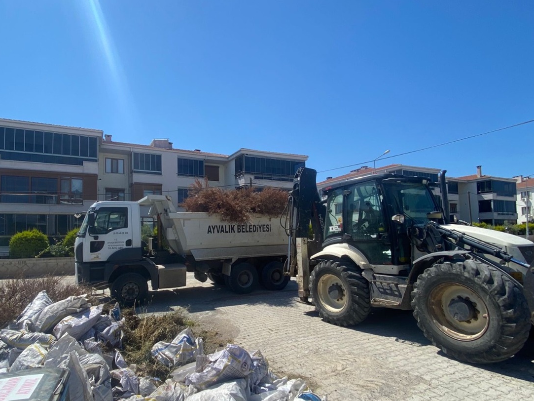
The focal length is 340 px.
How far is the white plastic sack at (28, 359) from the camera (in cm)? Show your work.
Opposite edges: (9, 371), (47, 350)
Physical size: about 40.6 cm
Size in pixels = sqrt((47 - 9)^2 + (371 - 350)^2) = 43 px
Depth = focal length * physical size / size in pixels = 340 * 40.6 / 43 = 321.0 cm
